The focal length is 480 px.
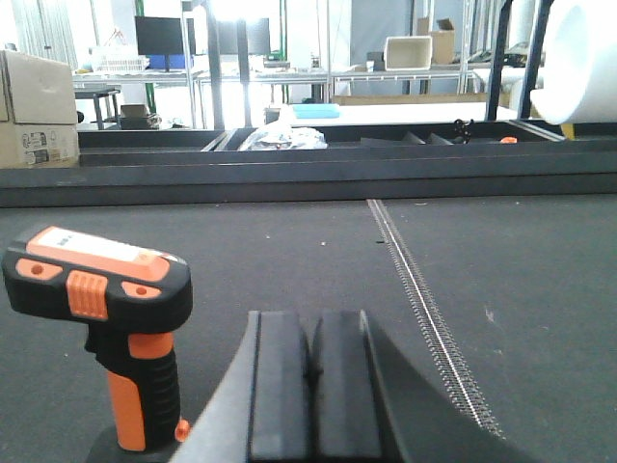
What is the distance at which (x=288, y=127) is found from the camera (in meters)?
1.711

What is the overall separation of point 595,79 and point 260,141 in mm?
980

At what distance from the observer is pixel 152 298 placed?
0.288 m

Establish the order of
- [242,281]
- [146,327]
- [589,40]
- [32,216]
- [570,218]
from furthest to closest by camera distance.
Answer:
[589,40]
[32,216]
[570,218]
[242,281]
[146,327]

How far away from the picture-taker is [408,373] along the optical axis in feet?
0.301

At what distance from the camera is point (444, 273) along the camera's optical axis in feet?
2.093

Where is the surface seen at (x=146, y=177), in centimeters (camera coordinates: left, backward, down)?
(30.8, -90.7, -7.3)

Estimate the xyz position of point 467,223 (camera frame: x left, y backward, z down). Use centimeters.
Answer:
(-26.3, -79.9, 1.3)

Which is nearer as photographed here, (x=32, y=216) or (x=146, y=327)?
(x=146, y=327)

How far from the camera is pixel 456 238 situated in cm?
74.2

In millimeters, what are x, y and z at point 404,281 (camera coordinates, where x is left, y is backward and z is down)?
(-123, -620, 85)

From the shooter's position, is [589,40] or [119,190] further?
[589,40]

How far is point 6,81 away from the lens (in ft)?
2.880

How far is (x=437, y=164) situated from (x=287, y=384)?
86.4 centimetres

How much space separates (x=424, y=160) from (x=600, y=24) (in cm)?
69.3

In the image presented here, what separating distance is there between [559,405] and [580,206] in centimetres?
55.2

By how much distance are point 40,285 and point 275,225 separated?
550 millimetres

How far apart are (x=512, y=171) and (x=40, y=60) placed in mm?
973

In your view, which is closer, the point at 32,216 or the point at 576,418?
the point at 576,418

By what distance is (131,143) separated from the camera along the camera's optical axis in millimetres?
1807

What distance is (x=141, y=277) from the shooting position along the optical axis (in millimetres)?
296

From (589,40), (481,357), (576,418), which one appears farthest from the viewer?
(589,40)

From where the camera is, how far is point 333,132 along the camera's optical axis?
1893mm
